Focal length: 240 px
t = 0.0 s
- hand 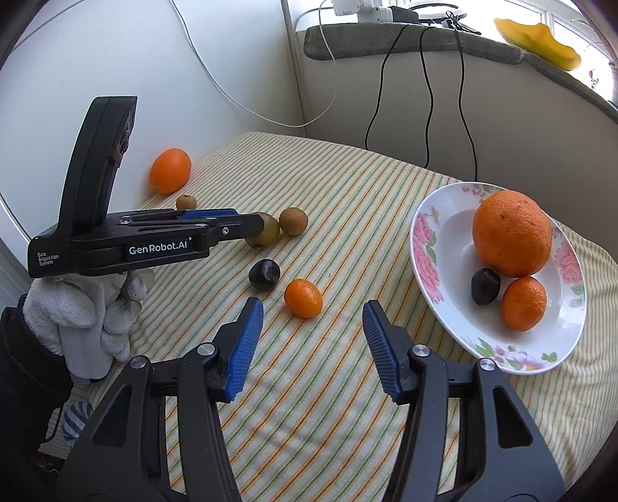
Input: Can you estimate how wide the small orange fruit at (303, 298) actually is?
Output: Somewhere near 0.029 m.
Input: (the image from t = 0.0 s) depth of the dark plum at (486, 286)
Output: 0.129 m or so.
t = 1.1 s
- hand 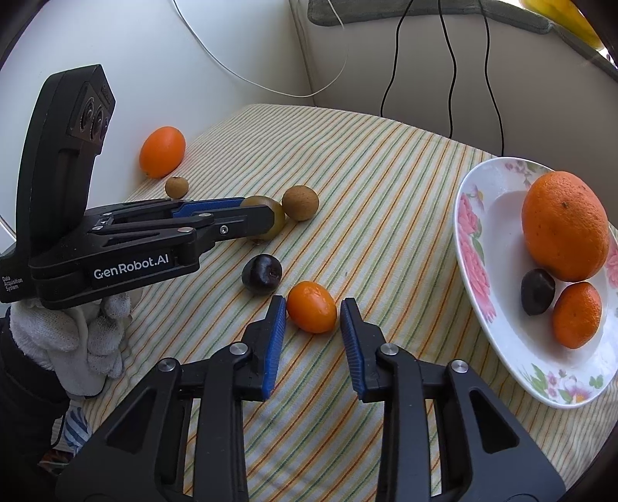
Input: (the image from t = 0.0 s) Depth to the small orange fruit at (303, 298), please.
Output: Estimated at 0.153 m.
